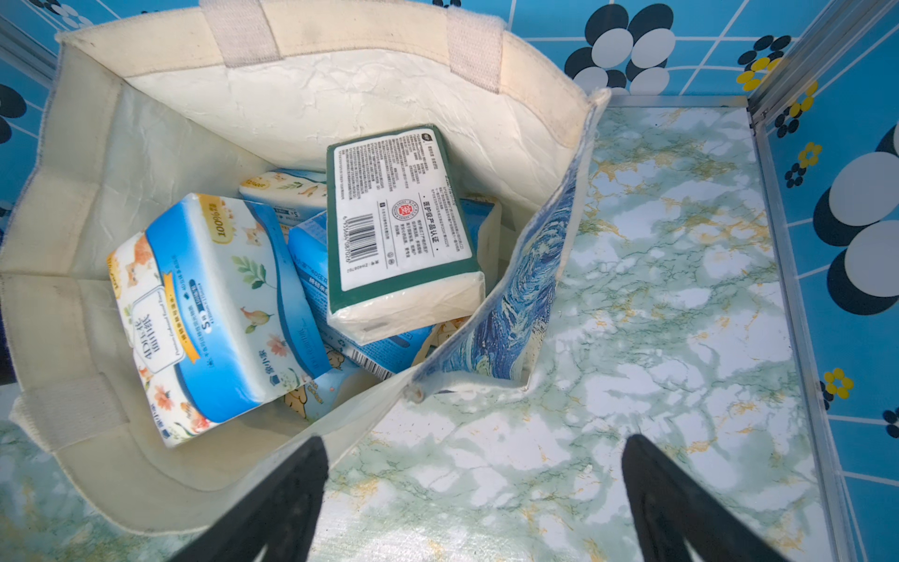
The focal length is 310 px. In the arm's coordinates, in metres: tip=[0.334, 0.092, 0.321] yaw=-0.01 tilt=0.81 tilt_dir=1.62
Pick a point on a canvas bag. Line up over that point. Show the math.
Canvas bag: at (195, 98)
Spot straight below the gripper: (483, 410)
Offset right in the picture: about -0.207 m
Offset up in the picture: about 0.206 m
Picture right, in the arm's axes = (cos(yaw), sin(yaw)) = (cos(-0.01), sin(-0.01)) = (1.000, -0.010)
Picture up, in the arm's axes = (-sin(yaw), cos(yaw)) = (0.010, 1.000)
Move = offset right * picture right + offset up * picture up = -0.207 * (1.000, -0.010) + 0.206 * (0.010, 1.000) = (-0.205, 0.208) m
Goal = tip + move = (0.334, 0.092) + (-0.205, 0.208) = (0.129, 0.300) m
Length of the move = sqrt((-0.205)^2 + 0.208^2) = 0.292 m
Lined up already (within 0.02 m)? 0.292 >= 0.02, so no
